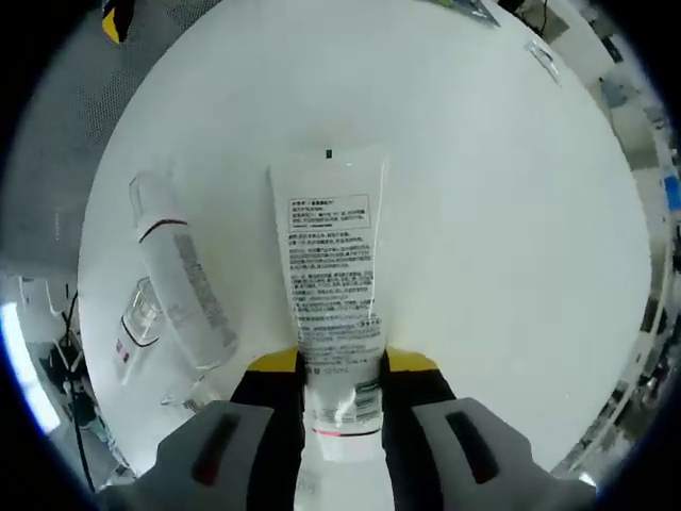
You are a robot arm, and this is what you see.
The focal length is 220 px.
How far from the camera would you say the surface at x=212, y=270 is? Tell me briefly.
From the lens, the surface at x=212, y=270 is about 0.12m away.
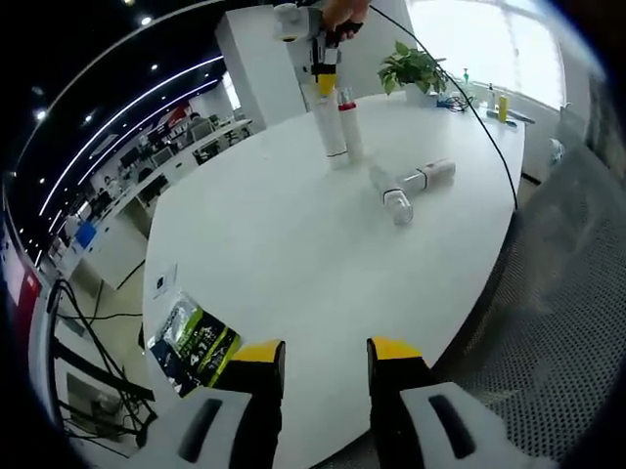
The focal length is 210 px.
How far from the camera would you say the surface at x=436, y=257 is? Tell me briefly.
From the lens, the surface at x=436, y=257 is about 0.21m away.
